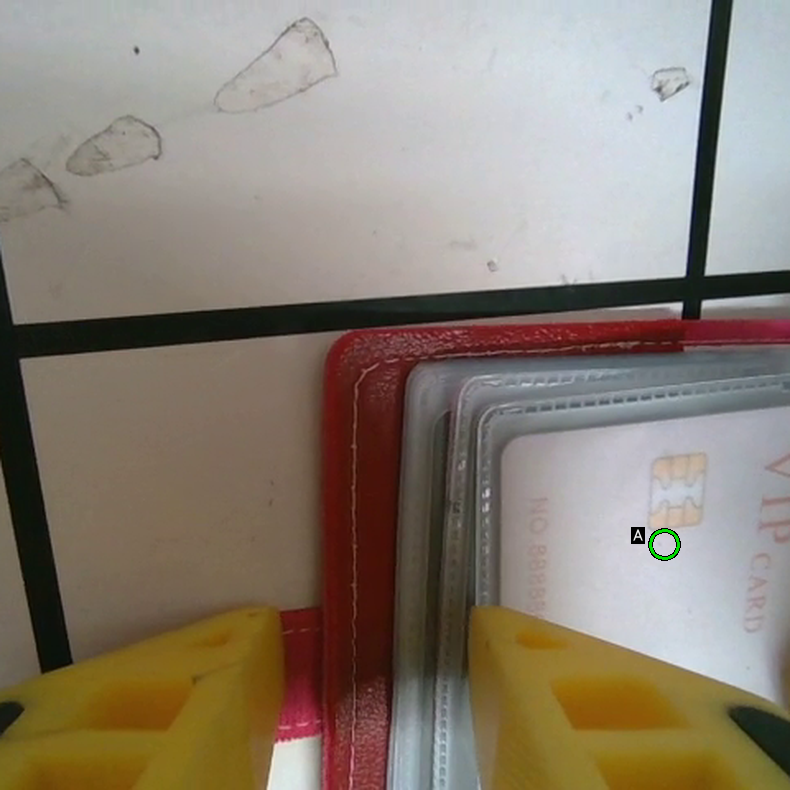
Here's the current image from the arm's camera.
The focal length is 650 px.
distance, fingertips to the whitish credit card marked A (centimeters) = 4.4
